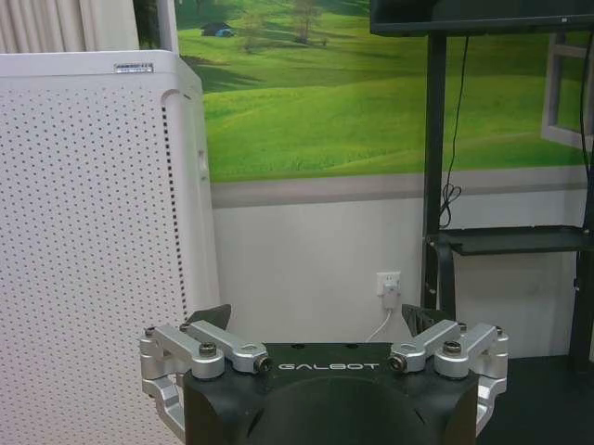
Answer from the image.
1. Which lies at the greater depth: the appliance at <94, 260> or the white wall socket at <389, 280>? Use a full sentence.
When the appliance at <94, 260> and the white wall socket at <389, 280> are compared by camera distance, the farther is the white wall socket.
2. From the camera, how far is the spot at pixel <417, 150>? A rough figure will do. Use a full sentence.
The camera sees the spot at pixel <417, 150> at a depth of 1.20 m.
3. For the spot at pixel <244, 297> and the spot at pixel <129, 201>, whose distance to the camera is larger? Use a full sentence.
Comparing the spot at pixel <129, 201> and the spot at pixel <244, 297>, the more distant object is the spot at pixel <244, 297>.
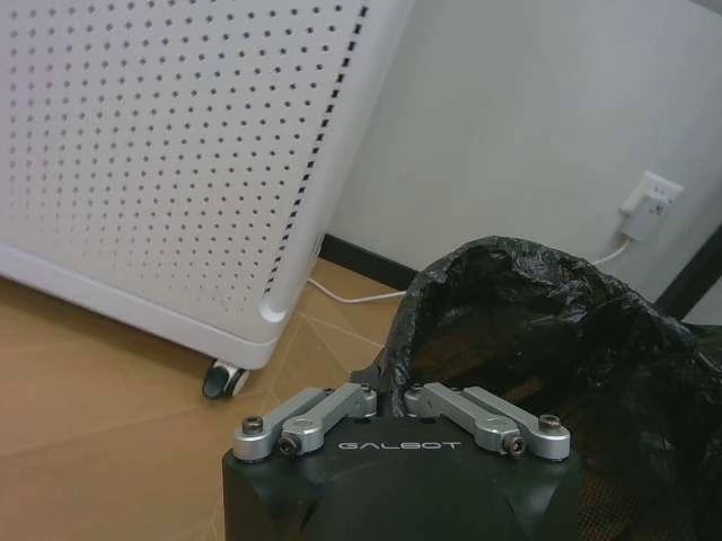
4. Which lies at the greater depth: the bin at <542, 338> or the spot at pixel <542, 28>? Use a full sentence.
When the bin at <542, 338> and the spot at pixel <542, 28> are compared by camera distance, the farther is the spot at pixel <542, 28>.
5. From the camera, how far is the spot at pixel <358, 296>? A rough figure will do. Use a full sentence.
The camera sees the spot at pixel <358, 296> at a depth of 0.90 m.
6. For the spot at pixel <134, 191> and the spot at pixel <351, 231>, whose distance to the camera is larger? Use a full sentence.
Comparing the spot at pixel <351, 231> and the spot at pixel <134, 191>, the more distant object is the spot at pixel <351, 231>.
